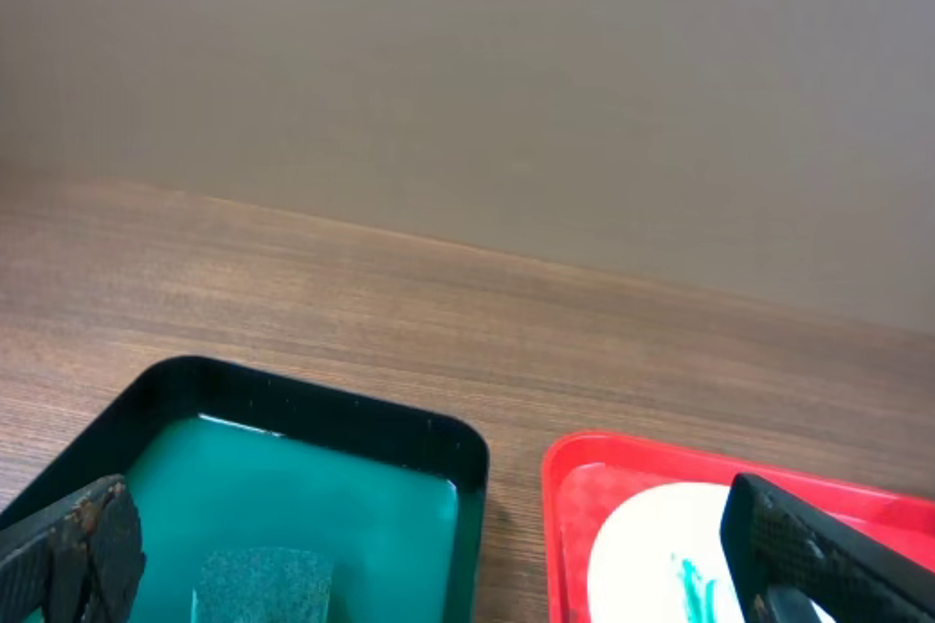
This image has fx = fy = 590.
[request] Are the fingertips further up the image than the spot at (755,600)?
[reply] Yes.
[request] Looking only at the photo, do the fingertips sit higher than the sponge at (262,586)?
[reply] Yes.
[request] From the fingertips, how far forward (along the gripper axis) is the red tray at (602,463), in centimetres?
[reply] 20.7 cm.
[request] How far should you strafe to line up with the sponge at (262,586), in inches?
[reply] Approximately 2.6 in left.
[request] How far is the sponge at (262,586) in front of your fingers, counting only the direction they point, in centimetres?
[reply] Approximately 8.3 cm.
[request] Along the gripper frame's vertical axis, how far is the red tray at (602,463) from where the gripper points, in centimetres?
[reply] Move the gripper 17.5 cm down.
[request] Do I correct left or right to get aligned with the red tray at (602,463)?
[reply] For the red tray at (602,463), it's right.
